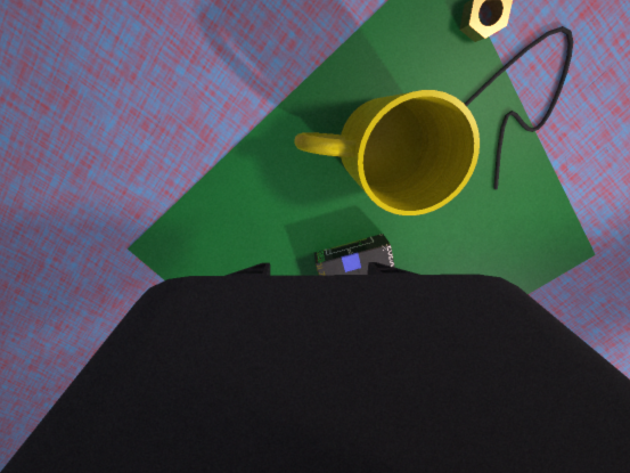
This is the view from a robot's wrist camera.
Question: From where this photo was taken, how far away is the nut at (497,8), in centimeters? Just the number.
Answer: 22.2

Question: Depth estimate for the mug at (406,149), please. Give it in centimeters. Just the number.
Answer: 25.6

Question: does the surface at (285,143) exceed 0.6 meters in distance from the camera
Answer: no

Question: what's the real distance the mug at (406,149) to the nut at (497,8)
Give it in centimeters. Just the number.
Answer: 10.4

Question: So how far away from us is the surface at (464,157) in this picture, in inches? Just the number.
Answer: 7.5

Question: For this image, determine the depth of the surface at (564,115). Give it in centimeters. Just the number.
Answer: 25.8

